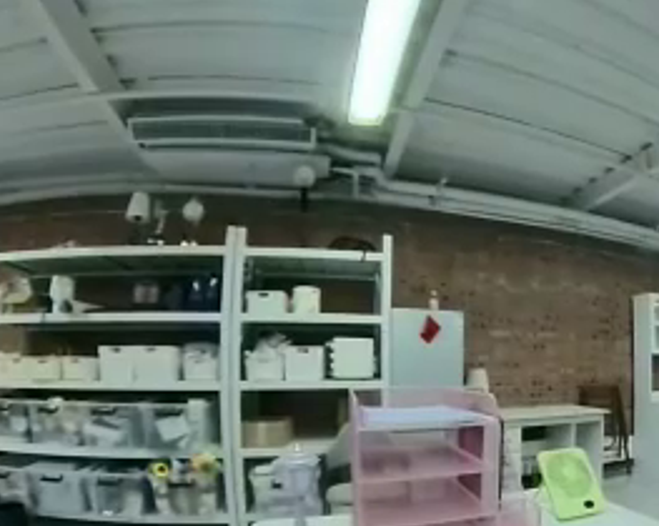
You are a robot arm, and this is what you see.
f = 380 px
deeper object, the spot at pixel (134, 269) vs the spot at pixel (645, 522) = The spot at pixel (134, 269).
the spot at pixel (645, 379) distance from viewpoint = 2.7 m.
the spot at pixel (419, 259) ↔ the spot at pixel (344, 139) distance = 1.2 m.
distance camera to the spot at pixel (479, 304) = 3.2 m.
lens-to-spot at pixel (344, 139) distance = 3.1 m.
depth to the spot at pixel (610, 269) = 3.2 m.
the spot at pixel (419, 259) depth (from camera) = 3.3 m.
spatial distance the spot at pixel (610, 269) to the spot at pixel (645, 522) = 3.6 m.
